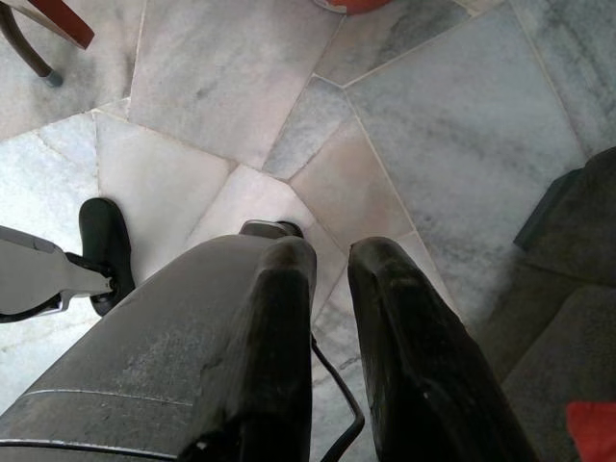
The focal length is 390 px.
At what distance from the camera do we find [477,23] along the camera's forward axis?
1.971 ft

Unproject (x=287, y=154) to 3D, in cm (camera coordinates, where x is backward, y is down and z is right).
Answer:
(-62.2, -12.1, -3.4)

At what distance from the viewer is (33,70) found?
1.879 feet

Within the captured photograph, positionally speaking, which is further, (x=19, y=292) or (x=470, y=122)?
(x=470, y=122)

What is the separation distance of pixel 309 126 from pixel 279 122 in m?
0.048

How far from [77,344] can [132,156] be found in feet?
1.822

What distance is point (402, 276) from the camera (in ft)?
0.238

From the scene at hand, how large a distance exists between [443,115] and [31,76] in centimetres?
65.7

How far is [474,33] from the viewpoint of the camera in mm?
602

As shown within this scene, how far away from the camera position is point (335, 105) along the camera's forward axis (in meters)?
0.613

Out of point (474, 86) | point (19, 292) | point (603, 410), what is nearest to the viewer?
point (603, 410)

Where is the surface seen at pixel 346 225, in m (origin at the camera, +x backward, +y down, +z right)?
(-0.633, -0.006, 0.063)

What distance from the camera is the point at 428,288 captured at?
0.072 meters

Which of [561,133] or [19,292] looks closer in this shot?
[19,292]

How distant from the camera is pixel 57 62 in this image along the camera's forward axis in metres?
0.609

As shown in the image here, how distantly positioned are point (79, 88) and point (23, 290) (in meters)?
0.361

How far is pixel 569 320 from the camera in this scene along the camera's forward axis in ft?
1.235

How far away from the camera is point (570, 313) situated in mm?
381

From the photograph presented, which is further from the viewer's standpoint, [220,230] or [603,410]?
[220,230]

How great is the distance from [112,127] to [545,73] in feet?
2.286

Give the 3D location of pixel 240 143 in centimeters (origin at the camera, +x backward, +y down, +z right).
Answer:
(-62.1, -13.7, -10.9)

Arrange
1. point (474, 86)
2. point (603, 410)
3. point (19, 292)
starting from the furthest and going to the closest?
1. point (474, 86)
2. point (19, 292)
3. point (603, 410)

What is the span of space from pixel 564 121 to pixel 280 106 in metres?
0.456
